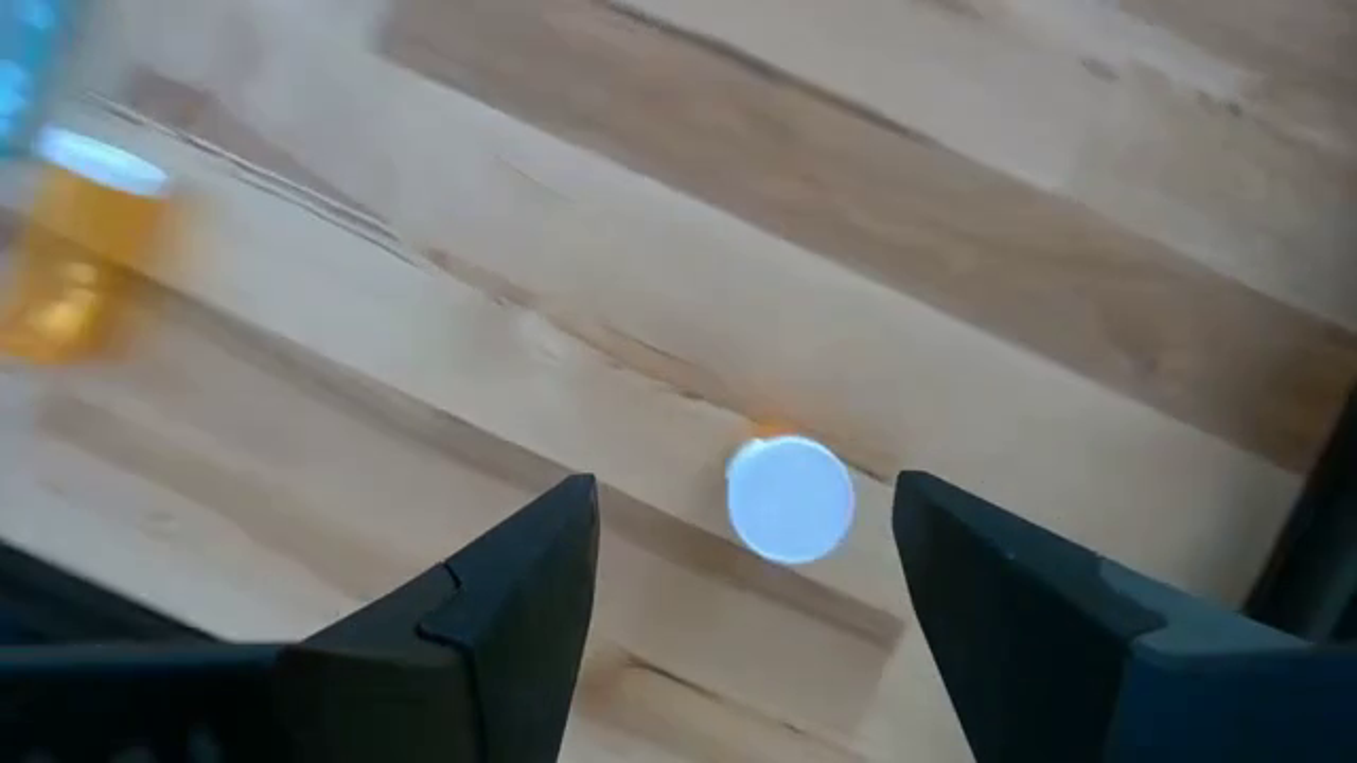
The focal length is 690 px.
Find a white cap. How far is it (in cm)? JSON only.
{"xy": [789, 486], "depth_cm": 14.4}
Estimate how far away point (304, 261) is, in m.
0.204
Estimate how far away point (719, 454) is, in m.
0.206
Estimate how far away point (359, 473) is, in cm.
20.7
